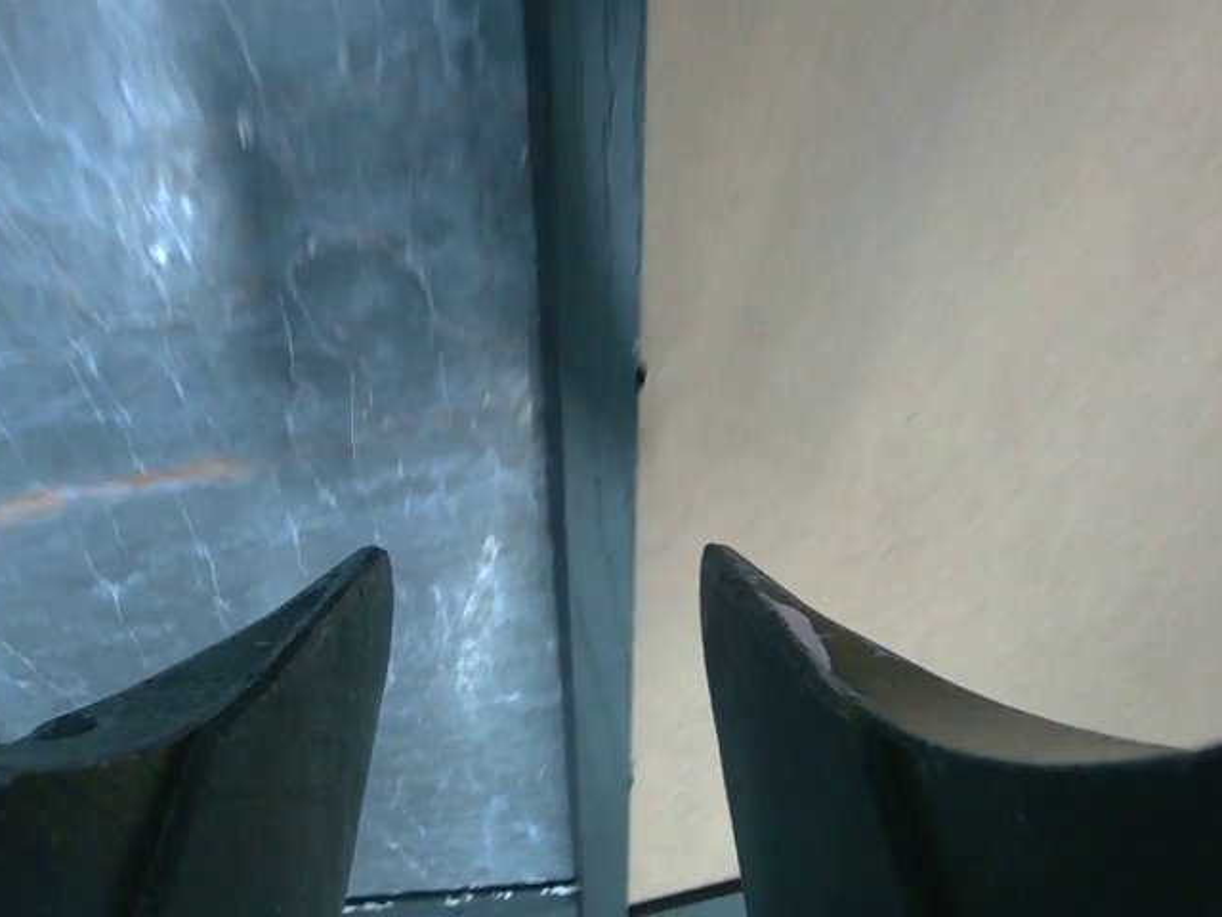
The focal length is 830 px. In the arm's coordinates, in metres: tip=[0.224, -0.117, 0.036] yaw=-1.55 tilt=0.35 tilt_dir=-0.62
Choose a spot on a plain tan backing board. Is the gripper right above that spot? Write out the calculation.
Plain tan backing board: at (997, 268)
Going straight down, the gripper lands at: (514, 474)
Error right in the picture ≈ 0.091 m
Error up in the picture ≈ 0.041 m
Picture right, in the arm's axes = (cos(yaw), sin(yaw)) = (cos(-1.55), sin(-1.55)) = (0.021, -1.000)
Picture up, in the arm's axes = (-sin(yaw), cos(yaw)) = (1.000, 0.021)
Move = error right × picture right + error up × picture up = 0.091 × (0.021, -1.000) + 0.041 × (1.000, 0.021) = (0.043, -0.090) m
New position = tip + move = (0.224, -0.117) + (0.043, -0.090) = (0.267, -0.207) m
Length of the move = √(0.043² + (-0.090)²) = 0.100 m
Lined up (within 0.02 m)? 0.100 ≥ 0.02, so no
